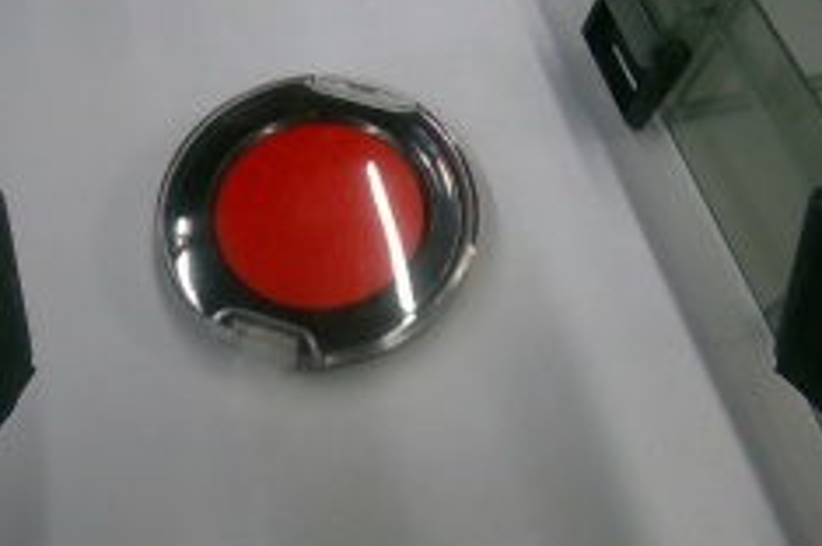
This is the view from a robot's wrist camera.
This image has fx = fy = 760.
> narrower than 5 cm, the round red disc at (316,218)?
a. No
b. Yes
b.
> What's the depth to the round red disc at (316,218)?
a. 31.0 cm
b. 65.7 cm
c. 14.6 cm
c.
